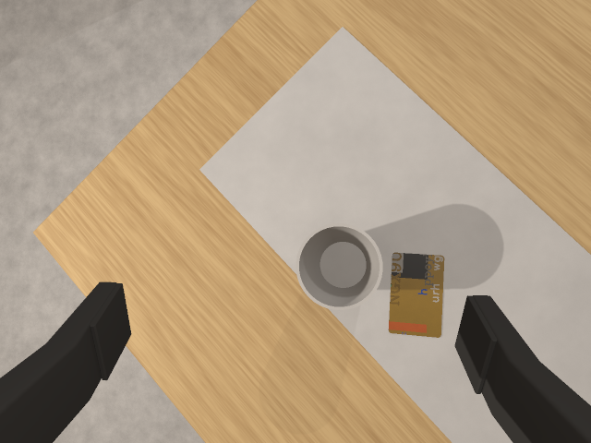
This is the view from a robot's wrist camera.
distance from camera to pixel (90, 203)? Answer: 53.7 centimeters.
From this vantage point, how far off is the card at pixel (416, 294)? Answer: 46.6 centimeters.
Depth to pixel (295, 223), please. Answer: 49.3 centimeters.
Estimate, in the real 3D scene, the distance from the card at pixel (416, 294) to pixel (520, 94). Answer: 23.9 centimeters.
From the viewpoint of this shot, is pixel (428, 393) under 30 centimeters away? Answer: No.
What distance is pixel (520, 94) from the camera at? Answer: 46.6 centimeters.
